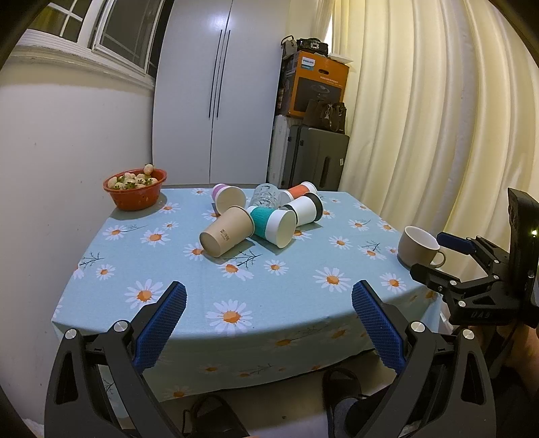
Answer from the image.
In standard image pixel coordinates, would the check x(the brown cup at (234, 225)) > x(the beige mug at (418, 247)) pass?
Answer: no
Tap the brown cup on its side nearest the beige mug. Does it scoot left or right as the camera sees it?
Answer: left
